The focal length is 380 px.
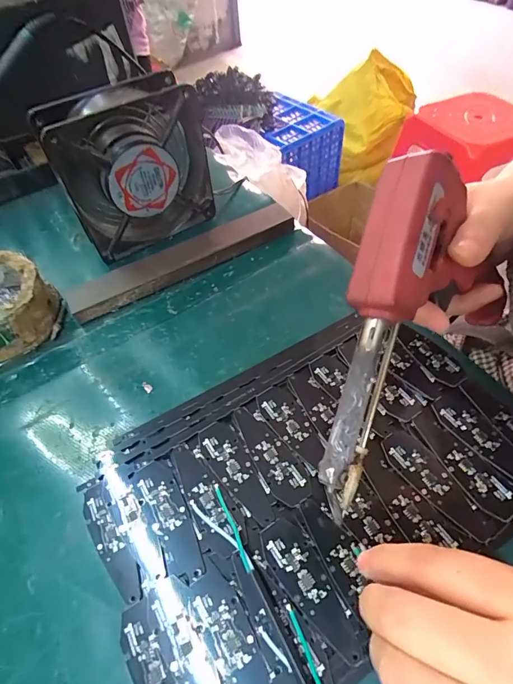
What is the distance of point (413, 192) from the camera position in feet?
0.592

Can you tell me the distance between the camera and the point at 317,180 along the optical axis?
1204 millimetres

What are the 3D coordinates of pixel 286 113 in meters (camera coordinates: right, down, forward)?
(0.093, -0.707, 1.188)

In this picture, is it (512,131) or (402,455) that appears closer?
(402,455)

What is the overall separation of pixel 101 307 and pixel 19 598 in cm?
19.7

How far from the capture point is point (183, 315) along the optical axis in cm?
31.5

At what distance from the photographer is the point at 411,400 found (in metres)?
0.245

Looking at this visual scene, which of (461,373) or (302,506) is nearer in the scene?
(302,506)

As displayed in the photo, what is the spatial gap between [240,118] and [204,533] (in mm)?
1124

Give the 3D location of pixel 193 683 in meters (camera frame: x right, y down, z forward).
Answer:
(-0.029, 0.155, 0.175)

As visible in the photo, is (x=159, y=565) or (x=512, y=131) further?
(x=512, y=131)

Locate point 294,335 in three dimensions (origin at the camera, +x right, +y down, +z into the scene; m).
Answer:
(0.029, -0.005, 0.299)

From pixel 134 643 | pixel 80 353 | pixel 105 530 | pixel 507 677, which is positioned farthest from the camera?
pixel 80 353

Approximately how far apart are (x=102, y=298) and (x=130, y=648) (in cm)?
23.0

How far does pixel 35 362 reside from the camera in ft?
0.959

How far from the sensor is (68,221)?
39.0cm

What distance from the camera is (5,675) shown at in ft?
0.617

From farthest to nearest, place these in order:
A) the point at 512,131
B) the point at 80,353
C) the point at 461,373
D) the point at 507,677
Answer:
the point at 512,131, the point at 80,353, the point at 461,373, the point at 507,677

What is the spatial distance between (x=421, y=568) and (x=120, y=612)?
5.82 inches

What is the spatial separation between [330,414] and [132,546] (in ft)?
0.443

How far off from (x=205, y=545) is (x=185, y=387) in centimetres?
10.7

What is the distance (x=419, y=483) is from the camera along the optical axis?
215 millimetres

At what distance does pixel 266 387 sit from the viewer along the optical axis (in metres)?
0.260
